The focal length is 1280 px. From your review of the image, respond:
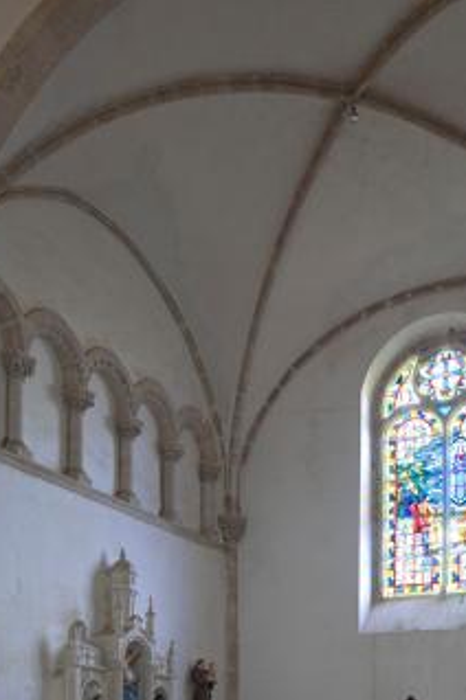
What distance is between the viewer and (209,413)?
18438 mm

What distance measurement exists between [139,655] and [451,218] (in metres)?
6.77

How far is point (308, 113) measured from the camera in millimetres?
14920

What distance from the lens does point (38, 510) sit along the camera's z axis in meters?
14.0

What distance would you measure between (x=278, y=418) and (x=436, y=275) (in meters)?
3.13

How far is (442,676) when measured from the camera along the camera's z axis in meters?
16.6

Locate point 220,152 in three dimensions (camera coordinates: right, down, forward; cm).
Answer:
(-14, -231, 1530)

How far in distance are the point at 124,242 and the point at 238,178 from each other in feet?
5.62

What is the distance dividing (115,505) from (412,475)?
15.0 feet

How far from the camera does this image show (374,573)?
1784 cm

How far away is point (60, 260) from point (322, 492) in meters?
5.42

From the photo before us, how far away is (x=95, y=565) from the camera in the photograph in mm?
15031

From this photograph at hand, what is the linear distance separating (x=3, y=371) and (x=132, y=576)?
3.08 metres

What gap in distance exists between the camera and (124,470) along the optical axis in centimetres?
1612

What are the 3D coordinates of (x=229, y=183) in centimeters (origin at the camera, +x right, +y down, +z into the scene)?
(-4, -203, 1584)

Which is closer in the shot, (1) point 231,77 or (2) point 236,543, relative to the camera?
(1) point 231,77

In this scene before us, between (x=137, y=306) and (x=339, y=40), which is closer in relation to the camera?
(x=339, y=40)

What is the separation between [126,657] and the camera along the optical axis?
15.1 metres

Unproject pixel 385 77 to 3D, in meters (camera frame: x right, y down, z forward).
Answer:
(1.67, -2.96, 14.19)

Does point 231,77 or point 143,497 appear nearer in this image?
point 231,77

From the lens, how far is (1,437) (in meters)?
13.8
